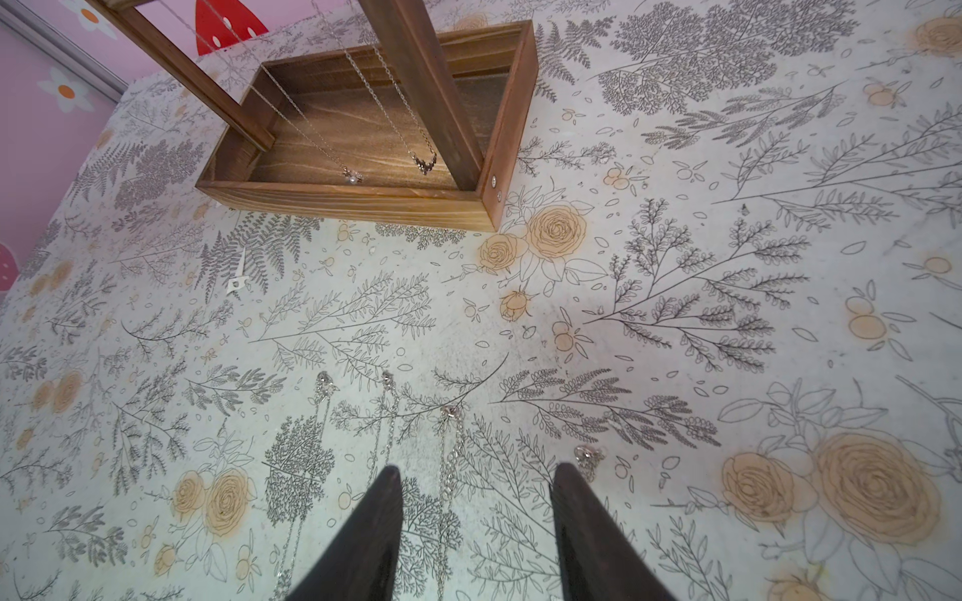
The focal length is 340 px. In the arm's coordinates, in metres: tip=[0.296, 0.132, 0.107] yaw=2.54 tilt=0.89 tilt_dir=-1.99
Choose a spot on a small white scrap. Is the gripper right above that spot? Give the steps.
Small white scrap: at (239, 277)
Going straight down, the gripper lands at: (514, 471)
Gap right in the picture ≈ -0.238 m
Gap up in the picture ≈ 0.138 m
Picture right, in the arm's axes = (cos(yaw), sin(yaw)) = (cos(2.54), sin(2.54)) = (-0.824, 0.566)
Picture up, in the arm's axes = (-sin(yaw), cos(yaw)) = (-0.566, -0.824)
Move = gap right * picture right + gap up * picture up = -0.238 * (-0.824, 0.566) + 0.138 * (-0.566, -0.824) = (0.118, -0.248) m
Target = tip + move = (0.296, 0.132) + (0.118, -0.248) = (0.414, -0.116) m
Distance to move = sqrt(0.118^2 + (-0.248)^2) = 0.275 m
Lined up (within 0.02 m)? 0.275 >= 0.02, so no
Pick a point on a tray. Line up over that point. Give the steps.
Tray: at (365, 203)
Going straight down, the gripper lands at: (514, 471)
Gap right in the picture ≈ -0.099 m
Gap up in the picture ≈ 0.161 m
Picture right, in the arm's axes = (cos(yaw), sin(yaw)) = (cos(2.54), sin(2.54)) = (-0.824, 0.566)
Picture up, in the arm's axes = (-sin(yaw), cos(yaw)) = (-0.566, -0.824)
Move = gap right * picture right + gap up * picture up = -0.099 * (-0.824, 0.566) + 0.161 * (-0.566, -0.824) = (-0.010, -0.189) m
Target = tip + move = (0.296, 0.132) + (-0.010, -0.189) = (0.286, -0.057) m
Distance to move = sqrt((-0.010)^2 + (-0.189)^2) = 0.189 m
Lined up already (within 0.02 m)? 0.189 >= 0.02, so no
